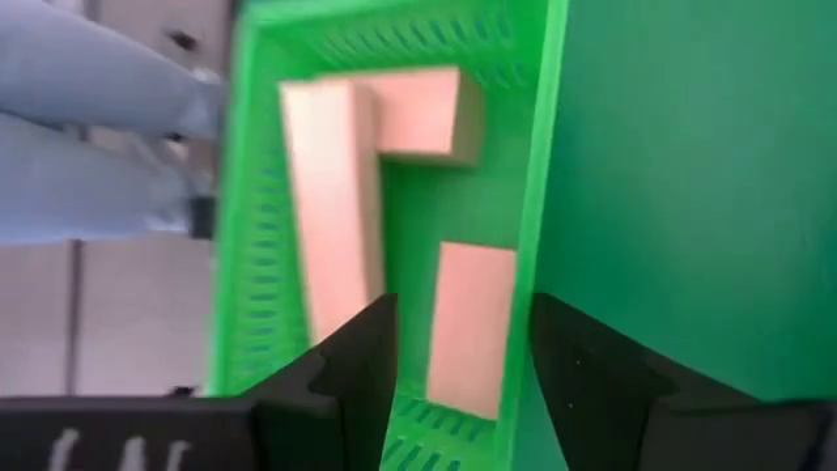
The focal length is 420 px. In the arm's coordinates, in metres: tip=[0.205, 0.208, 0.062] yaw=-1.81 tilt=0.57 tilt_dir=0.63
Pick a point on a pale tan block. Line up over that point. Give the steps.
Pale tan block: pixel (327, 109)
Where the gripper would land: (496, 293)
Offset right in the picture: about -0.058 m
Offset up in the picture: about 0.064 m
Picture right, in the arm's axes = (cos(yaw), sin(yaw)) = (cos(-1.81), sin(-1.81)) = (-0.237, -0.972)
Picture up, in the arm's axes = (-sin(yaw), cos(yaw)) = (0.972, -0.237)
Move = offset right * picture right + offset up * picture up = -0.058 * (-0.237, -0.972) + 0.064 * (0.972, -0.237) = (0.076, 0.041) m
Goal = tip + move = (0.205, 0.208) + (0.076, 0.041) = (0.281, 0.249) m
Distance to move = sqrt(0.076^2 + 0.041^2) = 0.086 m
Already lined up (within 0.02 m)? 0.086 >= 0.02, so no
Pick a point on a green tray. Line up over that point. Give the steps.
Green tray: pixel (304, 38)
Where the gripper would land: (496, 293)
Offset right in the picture: about -0.069 m
Offset up in the picture: about 0.091 m
Picture right, in the arm's axes = (cos(yaw), sin(yaw)) = (cos(-1.81), sin(-1.81)) = (-0.237, -0.972)
Picture up, in the arm's axes = (-sin(yaw), cos(yaw)) = (0.972, -0.237)
Move = offset right * picture right + offset up * picture up = -0.069 * (-0.237, -0.972) + 0.091 * (0.972, -0.237) = (0.105, 0.046) m
Goal = tip + move = (0.205, 0.208) + (0.105, 0.046) = (0.310, 0.254) m
Distance to move = sqrt(0.105^2 + 0.046^2) = 0.115 m
Already lined up (within 0.02 m)? 0.115 >= 0.02, so no
